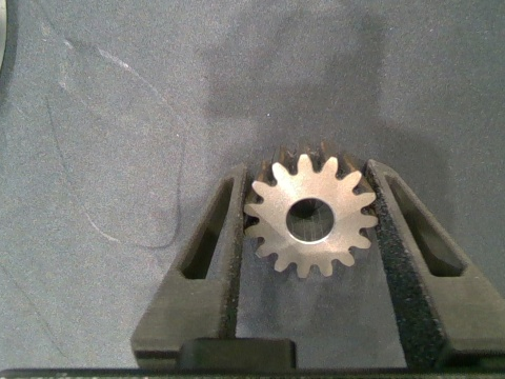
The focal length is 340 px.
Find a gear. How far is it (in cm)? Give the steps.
Position in the image: (312, 219)
Opposite edges: (305, 153), (314, 265)
Size in the image = sqrt((314 - 305)^2 + (265 - 153)^2) = 112 px
Physical size: about 3.6 cm
Distance from the camera = focal length * physical size / size in the image = 340 * 3.6 / 112 = 10.9 cm
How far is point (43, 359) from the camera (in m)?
0.167
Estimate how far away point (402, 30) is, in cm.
10.7
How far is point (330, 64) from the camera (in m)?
0.112
